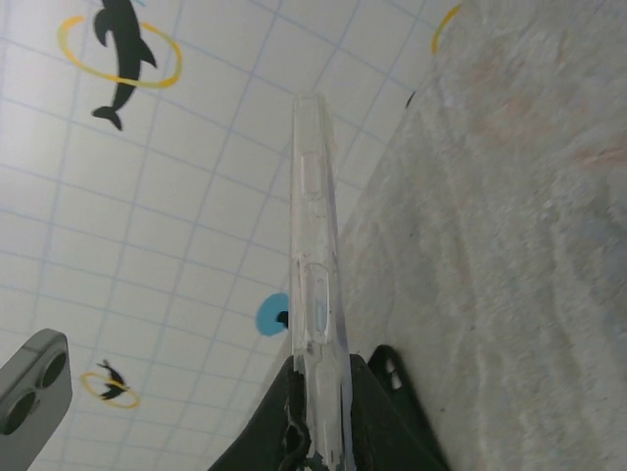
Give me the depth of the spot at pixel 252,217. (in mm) 544
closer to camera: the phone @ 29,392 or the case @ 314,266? case
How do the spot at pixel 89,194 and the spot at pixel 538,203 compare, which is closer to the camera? spot at pixel 538,203
